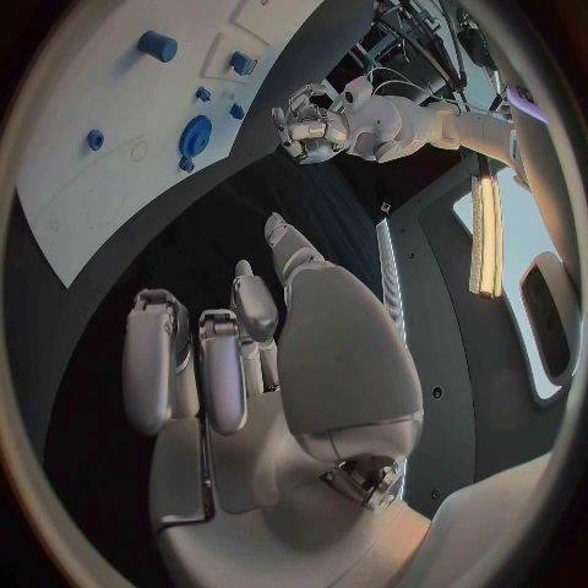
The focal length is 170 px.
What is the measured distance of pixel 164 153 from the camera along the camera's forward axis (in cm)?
15.9

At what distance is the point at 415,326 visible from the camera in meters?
1.237

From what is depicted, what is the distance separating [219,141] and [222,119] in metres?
0.052

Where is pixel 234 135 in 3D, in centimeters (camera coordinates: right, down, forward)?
(-12.3, -28.4, 29.2)

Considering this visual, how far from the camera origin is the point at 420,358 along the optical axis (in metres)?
1.060

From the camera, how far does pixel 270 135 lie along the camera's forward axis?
479mm

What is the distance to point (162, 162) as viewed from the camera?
16.5 centimetres

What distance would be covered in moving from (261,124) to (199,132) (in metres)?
0.275

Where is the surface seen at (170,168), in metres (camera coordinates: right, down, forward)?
(-0.188, -0.160, 0.192)

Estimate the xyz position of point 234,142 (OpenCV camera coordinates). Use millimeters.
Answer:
(-135, -297, 327)

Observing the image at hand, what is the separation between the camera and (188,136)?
0.551 feet

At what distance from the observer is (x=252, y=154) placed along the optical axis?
49.3 cm

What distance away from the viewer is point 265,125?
39.1 cm

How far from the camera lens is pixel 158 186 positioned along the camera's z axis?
0.629 ft
